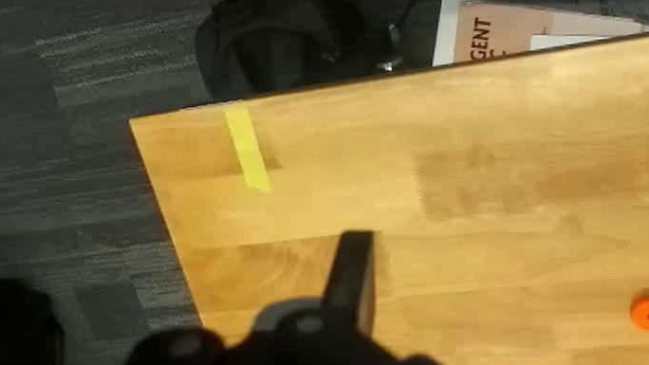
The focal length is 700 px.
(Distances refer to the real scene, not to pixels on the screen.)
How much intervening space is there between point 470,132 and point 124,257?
1475 millimetres

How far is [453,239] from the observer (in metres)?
0.672

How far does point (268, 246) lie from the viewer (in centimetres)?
74.8

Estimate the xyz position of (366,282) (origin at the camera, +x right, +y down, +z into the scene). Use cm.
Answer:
(0.8, 2.0, 13.7)

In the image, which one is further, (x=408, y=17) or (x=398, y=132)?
(x=408, y=17)

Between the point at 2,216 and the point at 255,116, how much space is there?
1.522 metres

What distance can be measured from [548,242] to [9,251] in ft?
5.763

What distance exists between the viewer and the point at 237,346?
12.1 centimetres

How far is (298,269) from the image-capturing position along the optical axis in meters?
0.747

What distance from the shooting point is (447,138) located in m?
0.636

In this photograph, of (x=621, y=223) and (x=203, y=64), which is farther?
(x=203, y=64)

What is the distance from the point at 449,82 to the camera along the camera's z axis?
616 millimetres

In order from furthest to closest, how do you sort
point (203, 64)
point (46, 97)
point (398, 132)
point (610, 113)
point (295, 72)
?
1. point (46, 97)
2. point (203, 64)
3. point (295, 72)
4. point (398, 132)
5. point (610, 113)

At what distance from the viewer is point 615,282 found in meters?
0.633

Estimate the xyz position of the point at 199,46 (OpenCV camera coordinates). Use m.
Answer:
(-0.236, -0.263, 1.395)

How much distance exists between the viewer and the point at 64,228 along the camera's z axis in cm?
195.0

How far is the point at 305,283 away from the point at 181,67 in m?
1.017

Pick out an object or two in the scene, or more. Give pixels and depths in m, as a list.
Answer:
- table (483,108): 0.614 m
